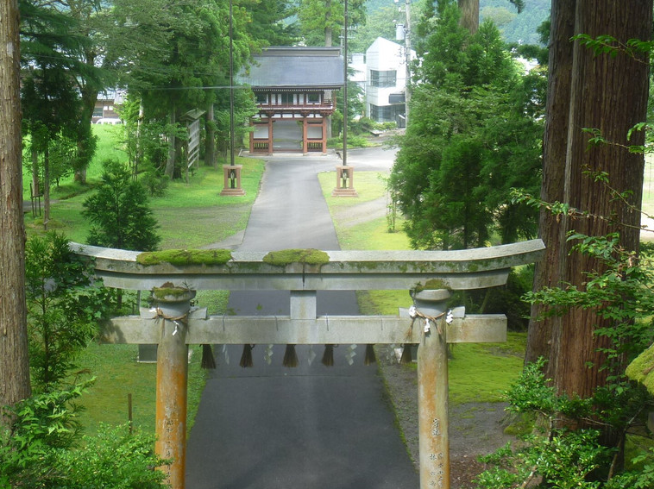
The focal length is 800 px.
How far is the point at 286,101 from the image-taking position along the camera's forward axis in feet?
141

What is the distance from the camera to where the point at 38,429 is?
19.0ft

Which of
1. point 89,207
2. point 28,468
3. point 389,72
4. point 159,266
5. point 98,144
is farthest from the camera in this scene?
point 389,72

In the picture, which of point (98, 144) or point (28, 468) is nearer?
point (28, 468)

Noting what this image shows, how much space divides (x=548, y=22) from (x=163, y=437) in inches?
446

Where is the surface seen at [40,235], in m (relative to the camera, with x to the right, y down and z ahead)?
(-7.74, -0.26, 21.49)

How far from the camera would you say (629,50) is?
4989 mm

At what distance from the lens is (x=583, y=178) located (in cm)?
775

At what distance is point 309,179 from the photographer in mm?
34514

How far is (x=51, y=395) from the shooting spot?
595 cm

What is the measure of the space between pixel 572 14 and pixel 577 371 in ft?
15.9

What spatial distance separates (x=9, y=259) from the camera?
6633mm

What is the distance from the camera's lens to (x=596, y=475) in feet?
22.6

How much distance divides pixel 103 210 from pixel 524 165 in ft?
23.0

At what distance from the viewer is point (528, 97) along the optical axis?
558 inches

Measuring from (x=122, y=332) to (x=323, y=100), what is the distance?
37.0 m

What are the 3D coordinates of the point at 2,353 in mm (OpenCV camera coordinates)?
(-2699, 902, 6610)

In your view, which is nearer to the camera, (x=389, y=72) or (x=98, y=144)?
(x=98, y=144)

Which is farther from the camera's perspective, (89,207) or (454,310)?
(89,207)

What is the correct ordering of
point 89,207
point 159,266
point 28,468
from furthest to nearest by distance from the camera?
1. point 89,207
2. point 159,266
3. point 28,468

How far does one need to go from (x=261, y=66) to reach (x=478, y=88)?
28.3 m

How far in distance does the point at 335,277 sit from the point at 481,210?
7.74 metres

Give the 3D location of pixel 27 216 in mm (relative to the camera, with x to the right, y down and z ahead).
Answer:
(-9317, -887, 24658)
